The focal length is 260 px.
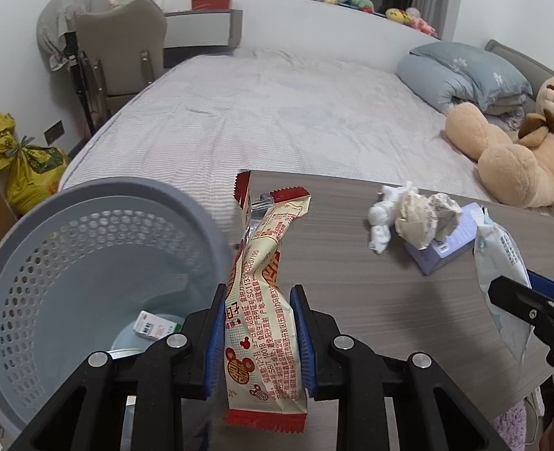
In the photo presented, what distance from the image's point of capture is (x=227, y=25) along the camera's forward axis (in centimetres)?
99.0

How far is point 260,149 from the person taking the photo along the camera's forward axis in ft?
1.71

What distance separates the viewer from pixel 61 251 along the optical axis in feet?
0.75

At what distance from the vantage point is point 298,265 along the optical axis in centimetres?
22.7

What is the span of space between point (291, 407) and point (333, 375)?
0.099ft

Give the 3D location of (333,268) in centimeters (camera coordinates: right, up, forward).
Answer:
(5.1, -3.8, 23.0)

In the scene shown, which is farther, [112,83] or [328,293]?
[112,83]

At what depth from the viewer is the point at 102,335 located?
31.5 cm

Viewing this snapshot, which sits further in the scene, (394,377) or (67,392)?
(394,377)

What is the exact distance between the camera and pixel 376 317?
0.20 m

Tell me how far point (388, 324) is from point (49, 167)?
1.29m

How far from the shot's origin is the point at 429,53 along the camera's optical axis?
1110 mm

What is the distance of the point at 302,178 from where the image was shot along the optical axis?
0.31 metres

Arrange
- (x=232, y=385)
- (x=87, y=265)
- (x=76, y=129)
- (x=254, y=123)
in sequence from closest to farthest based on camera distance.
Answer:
(x=232, y=385)
(x=87, y=265)
(x=254, y=123)
(x=76, y=129)

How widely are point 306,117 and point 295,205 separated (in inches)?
23.89

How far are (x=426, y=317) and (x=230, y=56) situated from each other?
1.37 metres

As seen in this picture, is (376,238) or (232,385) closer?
(232,385)

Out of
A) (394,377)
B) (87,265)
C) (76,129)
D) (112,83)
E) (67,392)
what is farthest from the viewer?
(76,129)

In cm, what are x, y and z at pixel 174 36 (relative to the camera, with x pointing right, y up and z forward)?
(-50.1, 96.7, 100.8)

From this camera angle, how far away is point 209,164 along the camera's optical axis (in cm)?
46.4

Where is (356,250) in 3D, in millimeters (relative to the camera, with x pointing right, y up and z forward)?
(77, -24, 246)

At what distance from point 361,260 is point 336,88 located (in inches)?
35.26

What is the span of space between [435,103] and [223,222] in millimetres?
1239
